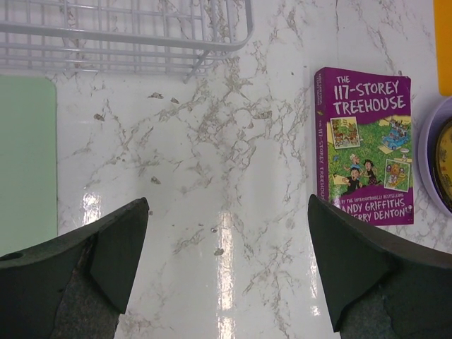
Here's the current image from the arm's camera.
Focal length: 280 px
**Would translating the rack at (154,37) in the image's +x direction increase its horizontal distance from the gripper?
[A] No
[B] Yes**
[A]

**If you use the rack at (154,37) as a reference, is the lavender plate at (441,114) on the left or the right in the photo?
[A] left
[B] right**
[B]

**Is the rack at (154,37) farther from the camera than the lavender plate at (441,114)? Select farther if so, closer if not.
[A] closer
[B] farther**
[A]

